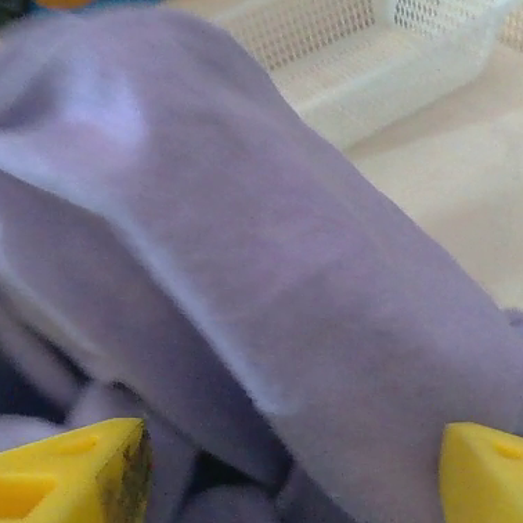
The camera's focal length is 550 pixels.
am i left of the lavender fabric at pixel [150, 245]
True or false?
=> False.
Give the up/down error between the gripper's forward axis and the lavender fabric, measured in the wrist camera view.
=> Up 3.7 cm.
